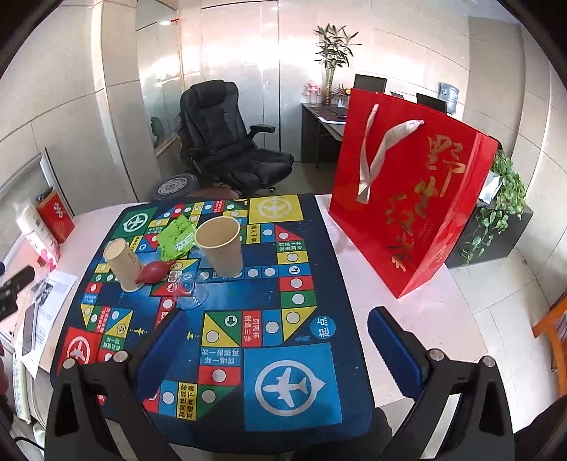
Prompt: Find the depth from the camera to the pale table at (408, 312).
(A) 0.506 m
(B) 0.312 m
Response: B

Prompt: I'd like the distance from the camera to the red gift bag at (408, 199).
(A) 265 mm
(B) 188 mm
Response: A

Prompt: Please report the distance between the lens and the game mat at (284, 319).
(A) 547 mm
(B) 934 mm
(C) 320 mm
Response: C

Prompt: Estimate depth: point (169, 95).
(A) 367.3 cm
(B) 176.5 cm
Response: B

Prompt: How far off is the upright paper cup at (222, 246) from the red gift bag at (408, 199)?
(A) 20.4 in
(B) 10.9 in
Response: B

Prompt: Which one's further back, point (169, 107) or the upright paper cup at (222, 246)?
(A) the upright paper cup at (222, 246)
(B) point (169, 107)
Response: B

